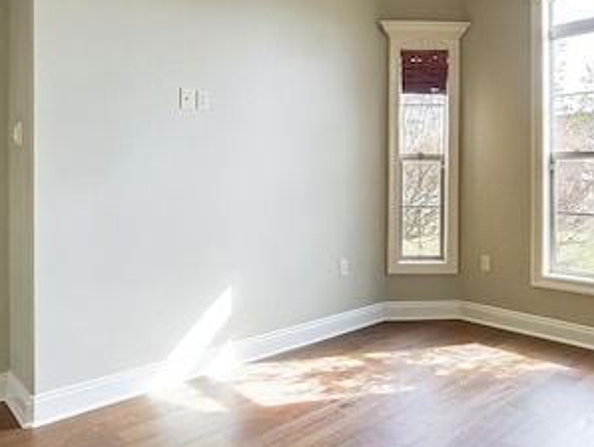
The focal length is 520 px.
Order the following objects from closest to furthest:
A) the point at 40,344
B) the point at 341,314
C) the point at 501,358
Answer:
the point at 40,344 → the point at 501,358 → the point at 341,314

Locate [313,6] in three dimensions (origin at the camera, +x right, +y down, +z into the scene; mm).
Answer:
(136, -1478, 3424)

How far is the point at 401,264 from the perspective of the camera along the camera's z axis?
13.1ft

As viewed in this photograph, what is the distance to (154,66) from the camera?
109 inches

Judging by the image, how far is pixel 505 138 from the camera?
353 centimetres

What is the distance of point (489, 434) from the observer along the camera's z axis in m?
2.21

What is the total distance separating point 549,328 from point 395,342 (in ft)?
3.48

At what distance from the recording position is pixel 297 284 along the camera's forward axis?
351cm

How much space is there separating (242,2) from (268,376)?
7.12 ft

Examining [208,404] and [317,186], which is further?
[317,186]

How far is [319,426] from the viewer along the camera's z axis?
94.3 inches

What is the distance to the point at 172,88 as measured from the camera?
283 centimetres

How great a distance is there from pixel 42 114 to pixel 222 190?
0.98 meters

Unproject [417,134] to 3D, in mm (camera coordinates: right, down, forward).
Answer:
(970, -707, 3919)

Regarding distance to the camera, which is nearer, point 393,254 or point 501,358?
point 501,358

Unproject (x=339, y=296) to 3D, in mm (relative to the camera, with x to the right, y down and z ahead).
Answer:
(340, 507, 3753)

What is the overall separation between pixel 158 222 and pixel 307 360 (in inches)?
48.0

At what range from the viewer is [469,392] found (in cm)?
262

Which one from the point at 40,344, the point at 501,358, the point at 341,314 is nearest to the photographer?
the point at 40,344

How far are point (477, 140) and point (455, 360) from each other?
163cm

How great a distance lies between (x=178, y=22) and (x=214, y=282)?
1444 mm

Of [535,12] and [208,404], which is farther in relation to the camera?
[535,12]

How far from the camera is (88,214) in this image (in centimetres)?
264
